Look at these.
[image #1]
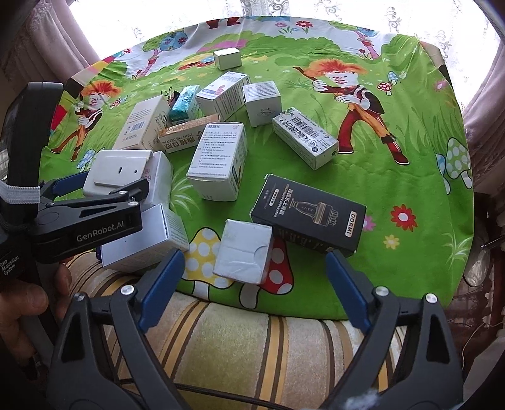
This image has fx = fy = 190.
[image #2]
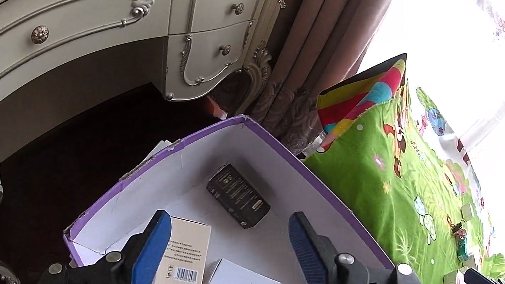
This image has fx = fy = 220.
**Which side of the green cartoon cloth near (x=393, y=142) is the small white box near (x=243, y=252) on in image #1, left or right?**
Left.

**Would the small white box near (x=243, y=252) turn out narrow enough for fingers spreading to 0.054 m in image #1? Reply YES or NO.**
YES.

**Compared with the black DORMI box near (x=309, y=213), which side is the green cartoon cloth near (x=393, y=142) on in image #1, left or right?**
Right.

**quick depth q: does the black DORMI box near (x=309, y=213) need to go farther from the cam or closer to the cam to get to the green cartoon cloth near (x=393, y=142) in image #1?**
Farther.

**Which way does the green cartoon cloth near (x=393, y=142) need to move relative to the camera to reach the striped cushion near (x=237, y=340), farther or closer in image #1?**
Closer.

